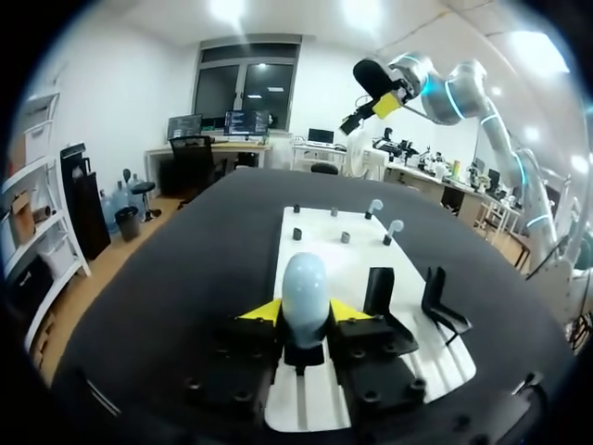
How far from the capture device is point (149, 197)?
6.255 feet

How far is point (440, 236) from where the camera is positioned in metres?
0.302

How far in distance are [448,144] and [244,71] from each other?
131.57 inches

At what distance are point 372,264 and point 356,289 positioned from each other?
0.049 metres

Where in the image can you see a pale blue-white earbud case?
[304,292]

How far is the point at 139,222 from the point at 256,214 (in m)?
2.042

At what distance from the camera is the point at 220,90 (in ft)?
7.155

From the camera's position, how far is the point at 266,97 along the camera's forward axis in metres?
2.284

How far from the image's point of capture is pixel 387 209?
40.0 cm

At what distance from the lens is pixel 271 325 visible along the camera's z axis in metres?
0.079

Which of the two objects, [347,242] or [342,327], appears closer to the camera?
[342,327]

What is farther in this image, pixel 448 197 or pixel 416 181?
pixel 448 197

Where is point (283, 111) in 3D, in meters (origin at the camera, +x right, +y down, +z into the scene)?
(-0.295, -1.605, 2.380)

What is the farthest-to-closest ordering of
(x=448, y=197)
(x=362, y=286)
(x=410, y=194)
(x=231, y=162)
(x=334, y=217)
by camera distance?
(x=231, y=162) → (x=448, y=197) → (x=410, y=194) → (x=334, y=217) → (x=362, y=286)

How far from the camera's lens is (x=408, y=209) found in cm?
42.0

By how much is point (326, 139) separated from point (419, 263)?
2347 millimetres

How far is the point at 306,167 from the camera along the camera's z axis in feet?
7.080

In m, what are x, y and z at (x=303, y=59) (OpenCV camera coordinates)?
(-0.022, -2.302, 1.961)
